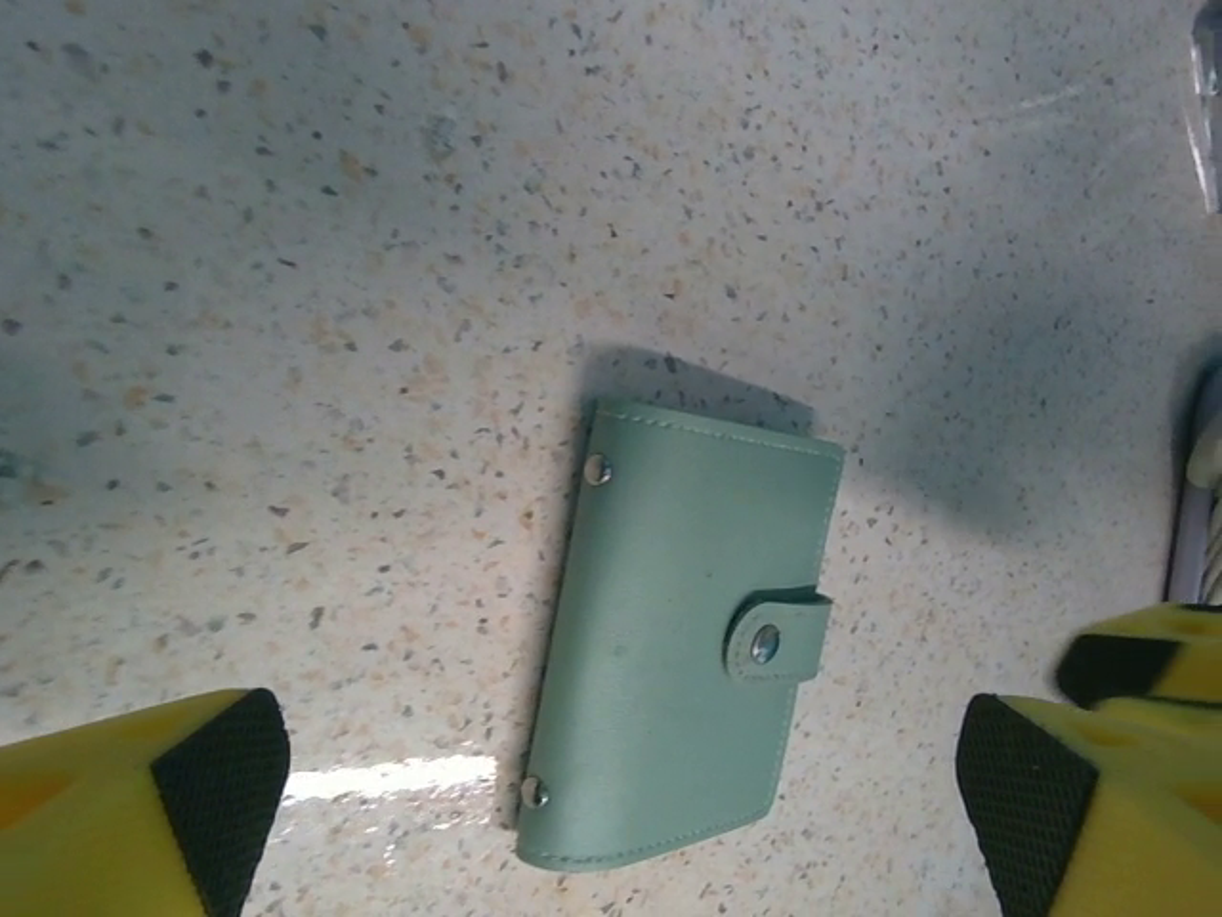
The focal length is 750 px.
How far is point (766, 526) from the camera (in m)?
0.18
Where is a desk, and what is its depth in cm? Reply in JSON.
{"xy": [287, 287], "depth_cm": 13.0}
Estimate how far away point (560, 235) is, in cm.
16.0
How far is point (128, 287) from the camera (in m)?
0.12
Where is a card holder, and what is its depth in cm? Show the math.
Location: (678, 640)
Edges: (645, 858), (727, 422)
Size in pixels = √((727 − 645)² + (858 − 422)²) = 444 px
Real size ≈ 10.6 cm
Distance = focal length × real size ÷ size in pixels = 750 × 10.6 ÷ 444 = 17.9 cm
